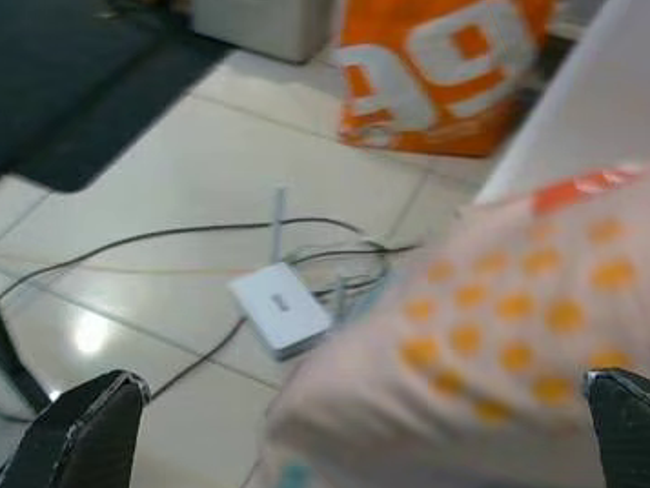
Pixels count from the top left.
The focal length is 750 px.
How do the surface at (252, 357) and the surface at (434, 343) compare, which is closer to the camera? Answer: The surface at (434, 343).
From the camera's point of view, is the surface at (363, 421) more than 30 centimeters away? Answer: Yes.
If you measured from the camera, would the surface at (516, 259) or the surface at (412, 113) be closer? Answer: The surface at (516, 259).
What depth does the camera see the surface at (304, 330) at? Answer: 111.4 centimeters.
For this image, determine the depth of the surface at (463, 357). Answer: 38.2 centimeters.
